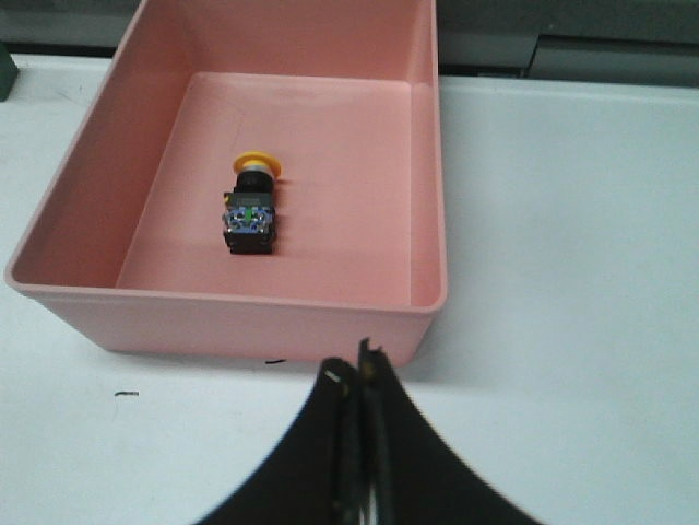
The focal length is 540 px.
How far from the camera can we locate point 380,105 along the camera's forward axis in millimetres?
511

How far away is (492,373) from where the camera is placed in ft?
1.197

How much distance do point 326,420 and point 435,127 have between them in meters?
0.291

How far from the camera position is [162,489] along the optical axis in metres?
0.324

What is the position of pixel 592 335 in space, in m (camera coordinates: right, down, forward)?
(0.174, 0.060, 0.382)

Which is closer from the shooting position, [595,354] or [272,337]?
[272,337]

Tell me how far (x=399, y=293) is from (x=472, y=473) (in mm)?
325

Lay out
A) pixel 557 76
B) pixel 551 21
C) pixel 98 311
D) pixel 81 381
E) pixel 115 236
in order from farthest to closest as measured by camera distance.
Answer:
pixel 557 76 → pixel 551 21 → pixel 115 236 → pixel 81 381 → pixel 98 311

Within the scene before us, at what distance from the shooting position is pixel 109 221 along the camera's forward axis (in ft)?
1.279

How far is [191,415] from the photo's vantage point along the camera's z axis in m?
0.349

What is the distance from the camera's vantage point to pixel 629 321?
0.388 meters

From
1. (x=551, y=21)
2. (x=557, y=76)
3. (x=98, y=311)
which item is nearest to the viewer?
(x=98, y=311)

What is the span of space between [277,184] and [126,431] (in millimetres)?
220

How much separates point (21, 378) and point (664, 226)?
0.490 meters

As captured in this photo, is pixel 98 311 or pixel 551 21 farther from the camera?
pixel 551 21

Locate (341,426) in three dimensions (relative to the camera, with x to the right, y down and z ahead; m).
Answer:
(-0.001, 0.028, 0.084)

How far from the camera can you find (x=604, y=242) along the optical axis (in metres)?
0.428

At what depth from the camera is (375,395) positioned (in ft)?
0.303

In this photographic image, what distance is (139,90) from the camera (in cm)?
42.9

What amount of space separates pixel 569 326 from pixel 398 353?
5.31 inches

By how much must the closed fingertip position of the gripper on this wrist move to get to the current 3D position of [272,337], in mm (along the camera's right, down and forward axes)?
(-48, 21, 212)

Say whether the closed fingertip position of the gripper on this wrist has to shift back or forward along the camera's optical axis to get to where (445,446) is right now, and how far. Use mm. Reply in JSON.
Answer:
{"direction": "back", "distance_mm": 38}

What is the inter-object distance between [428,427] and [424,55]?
41.4 cm

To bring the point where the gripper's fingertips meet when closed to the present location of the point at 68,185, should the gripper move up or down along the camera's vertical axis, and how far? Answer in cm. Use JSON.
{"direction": "up", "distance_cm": 7.2}

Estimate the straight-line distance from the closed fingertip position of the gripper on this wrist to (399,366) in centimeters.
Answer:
25.6

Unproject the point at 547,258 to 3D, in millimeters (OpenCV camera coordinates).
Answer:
(156, 7, 418)

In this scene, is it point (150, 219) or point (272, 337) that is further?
point (150, 219)
